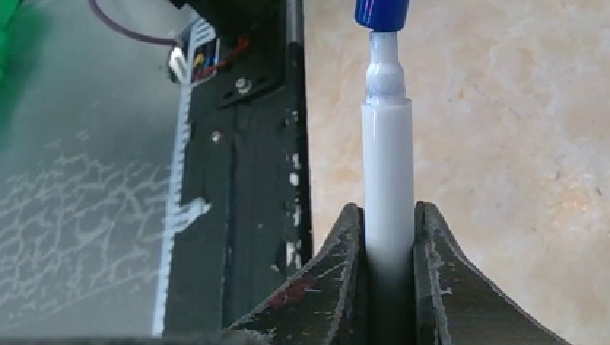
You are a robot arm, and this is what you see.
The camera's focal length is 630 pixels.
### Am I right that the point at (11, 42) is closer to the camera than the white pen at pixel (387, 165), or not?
no

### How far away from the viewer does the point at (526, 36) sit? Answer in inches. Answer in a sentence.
Relative to the camera, the point at (526, 36) sits at a depth of 16.5 in.

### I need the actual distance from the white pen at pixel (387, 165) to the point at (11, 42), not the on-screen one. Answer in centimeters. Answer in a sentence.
The white pen at pixel (387, 165) and the point at (11, 42) sit about 91.1 cm from each other.

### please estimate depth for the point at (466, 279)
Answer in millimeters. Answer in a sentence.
From where the picture was taken, the point at (466, 279) is about 94 mm away.

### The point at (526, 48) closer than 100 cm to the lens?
yes

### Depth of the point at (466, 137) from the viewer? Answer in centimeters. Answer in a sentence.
Measured from the camera, the point at (466, 137) is 41.1 cm away.

